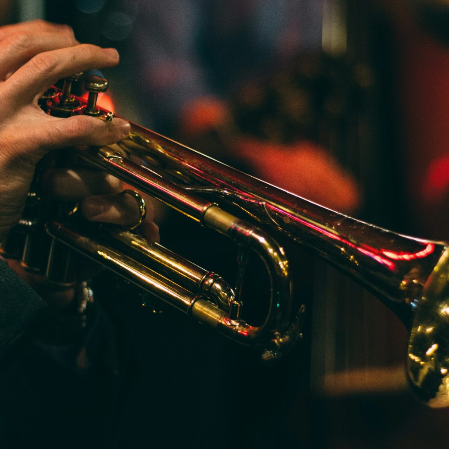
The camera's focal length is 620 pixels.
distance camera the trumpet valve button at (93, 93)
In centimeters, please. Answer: around 42.0 cm
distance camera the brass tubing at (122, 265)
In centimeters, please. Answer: around 43.3 cm
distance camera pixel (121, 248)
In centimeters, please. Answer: around 45.0 cm
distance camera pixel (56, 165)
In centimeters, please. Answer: around 44.2 cm
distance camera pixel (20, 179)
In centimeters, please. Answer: around 40.2 cm
